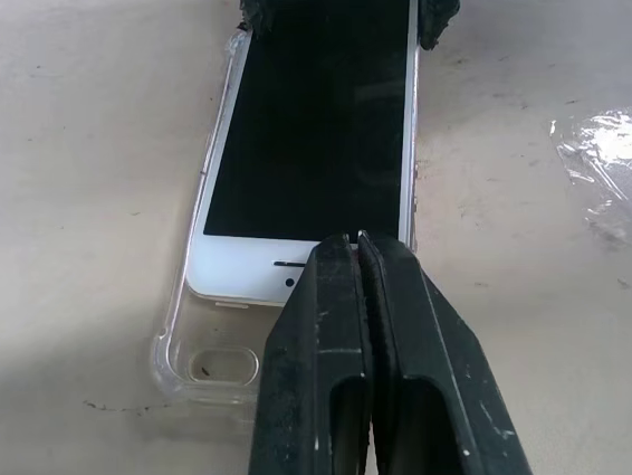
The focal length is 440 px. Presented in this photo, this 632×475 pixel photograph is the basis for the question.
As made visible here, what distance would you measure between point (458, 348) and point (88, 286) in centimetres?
9.9

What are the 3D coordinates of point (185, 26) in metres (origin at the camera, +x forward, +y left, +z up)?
(0.163, 0.049, 0.079)

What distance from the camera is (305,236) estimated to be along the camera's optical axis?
0.358 ft

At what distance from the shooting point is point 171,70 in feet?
0.501

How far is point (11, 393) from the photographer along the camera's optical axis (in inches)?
4.24

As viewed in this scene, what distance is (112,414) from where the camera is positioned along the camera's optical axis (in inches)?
4.06

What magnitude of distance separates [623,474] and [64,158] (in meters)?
0.171

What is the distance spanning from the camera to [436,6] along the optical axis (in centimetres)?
12.3

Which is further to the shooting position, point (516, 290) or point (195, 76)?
point (195, 76)

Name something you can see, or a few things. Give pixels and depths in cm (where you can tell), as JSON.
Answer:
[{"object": "white smartphone", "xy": [314, 130], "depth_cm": 12.3}, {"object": "clear plastic phone case", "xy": [208, 369]}]

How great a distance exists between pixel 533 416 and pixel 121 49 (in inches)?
6.96

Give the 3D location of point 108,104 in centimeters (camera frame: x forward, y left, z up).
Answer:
(15.0, 7.2, 4.6)

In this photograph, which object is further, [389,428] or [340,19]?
[340,19]

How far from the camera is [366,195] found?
111mm

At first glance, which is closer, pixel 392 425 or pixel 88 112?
pixel 392 425

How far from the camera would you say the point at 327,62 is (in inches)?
5.23

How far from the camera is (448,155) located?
0.412 feet

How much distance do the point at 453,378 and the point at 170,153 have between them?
0.109 m
